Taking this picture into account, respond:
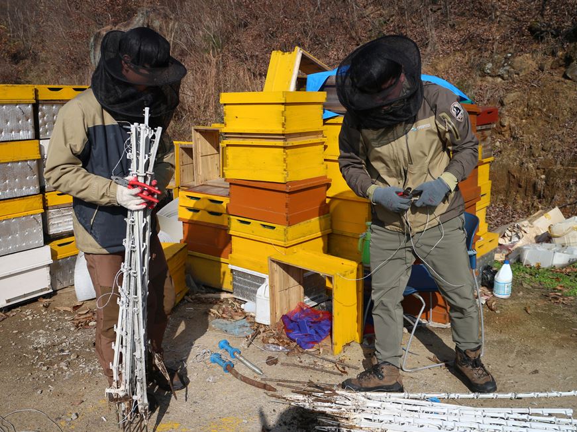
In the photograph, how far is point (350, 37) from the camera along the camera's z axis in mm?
12207

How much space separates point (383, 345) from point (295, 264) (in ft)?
3.59

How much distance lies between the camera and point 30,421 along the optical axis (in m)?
3.49

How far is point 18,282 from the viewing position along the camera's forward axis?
17.5ft

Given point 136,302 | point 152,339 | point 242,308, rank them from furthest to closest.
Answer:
point 242,308, point 152,339, point 136,302

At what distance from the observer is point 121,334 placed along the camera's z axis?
3033 mm

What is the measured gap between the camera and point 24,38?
19.2 metres

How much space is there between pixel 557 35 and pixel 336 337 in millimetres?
7919

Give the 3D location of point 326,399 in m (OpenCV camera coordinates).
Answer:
(0.24, 1.17, 3.28)

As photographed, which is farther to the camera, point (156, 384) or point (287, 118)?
point (287, 118)

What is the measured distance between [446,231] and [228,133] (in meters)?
2.45

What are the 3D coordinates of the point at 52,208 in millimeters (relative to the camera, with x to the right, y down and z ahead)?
(-2553, -86, 5539)

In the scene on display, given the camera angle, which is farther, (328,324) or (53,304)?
(53,304)

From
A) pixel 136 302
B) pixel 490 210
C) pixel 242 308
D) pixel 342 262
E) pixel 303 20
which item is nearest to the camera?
pixel 136 302

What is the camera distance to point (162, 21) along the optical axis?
15128mm

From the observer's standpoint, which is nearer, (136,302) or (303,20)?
(136,302)

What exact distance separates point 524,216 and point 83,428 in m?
7.04

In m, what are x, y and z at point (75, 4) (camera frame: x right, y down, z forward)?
(-7.91, -7.88, 19.05)

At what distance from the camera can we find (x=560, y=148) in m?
8.15

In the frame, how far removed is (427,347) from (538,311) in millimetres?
1455

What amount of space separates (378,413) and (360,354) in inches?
48.9

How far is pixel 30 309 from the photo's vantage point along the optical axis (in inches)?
211

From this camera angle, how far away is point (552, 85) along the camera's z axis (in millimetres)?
8696
